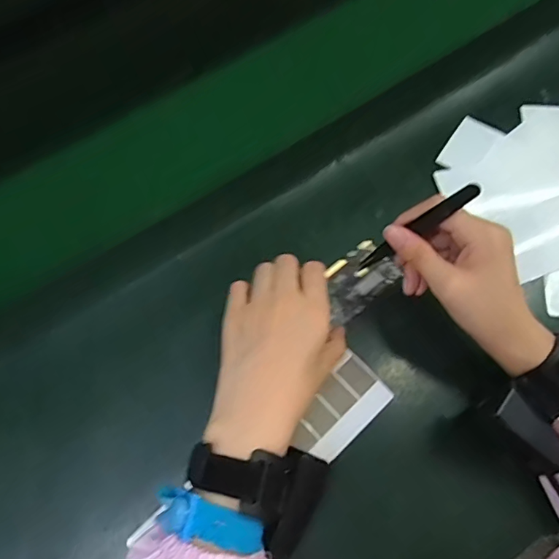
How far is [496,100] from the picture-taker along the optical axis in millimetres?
486

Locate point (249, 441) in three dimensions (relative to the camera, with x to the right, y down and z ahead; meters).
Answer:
(-0.017, 0.096, 0.283)

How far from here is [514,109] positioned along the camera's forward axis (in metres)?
0.480

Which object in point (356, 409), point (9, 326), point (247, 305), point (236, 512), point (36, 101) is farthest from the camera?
point (36, 101)

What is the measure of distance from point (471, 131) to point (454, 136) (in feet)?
0.060

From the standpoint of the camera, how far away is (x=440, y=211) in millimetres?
324

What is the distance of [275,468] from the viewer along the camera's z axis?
28.0cm

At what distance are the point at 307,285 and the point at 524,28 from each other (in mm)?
1911

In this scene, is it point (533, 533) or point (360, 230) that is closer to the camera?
point (533, 533)

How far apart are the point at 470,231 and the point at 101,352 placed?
0.300 m

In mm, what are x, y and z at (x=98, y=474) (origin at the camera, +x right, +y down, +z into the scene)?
(-140, 150, 370)

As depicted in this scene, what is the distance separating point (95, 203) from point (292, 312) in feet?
1.200

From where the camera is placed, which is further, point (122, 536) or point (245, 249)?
point (245, 249)

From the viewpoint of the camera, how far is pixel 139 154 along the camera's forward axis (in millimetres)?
635

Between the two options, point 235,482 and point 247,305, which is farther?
point 247,305

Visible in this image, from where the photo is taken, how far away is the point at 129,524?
0.357 meters

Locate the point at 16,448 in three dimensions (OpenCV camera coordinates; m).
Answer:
(-0.205, 0.132, 0.374)

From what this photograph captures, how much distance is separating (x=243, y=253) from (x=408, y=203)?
0.162m

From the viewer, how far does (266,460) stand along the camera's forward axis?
0.910 feet

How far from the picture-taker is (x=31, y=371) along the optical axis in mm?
394

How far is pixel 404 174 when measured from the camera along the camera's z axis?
45.8cm

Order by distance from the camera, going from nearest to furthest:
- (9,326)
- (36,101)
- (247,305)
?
(247,305)
(9,326)
(36,101)

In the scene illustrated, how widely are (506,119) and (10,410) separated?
20.50 inches
